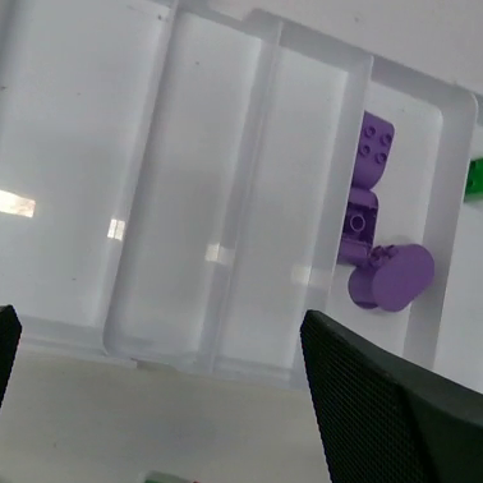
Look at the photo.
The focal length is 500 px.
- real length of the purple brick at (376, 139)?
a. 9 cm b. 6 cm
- b
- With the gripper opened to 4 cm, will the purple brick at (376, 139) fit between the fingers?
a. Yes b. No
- a
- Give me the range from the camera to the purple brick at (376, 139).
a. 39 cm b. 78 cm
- a
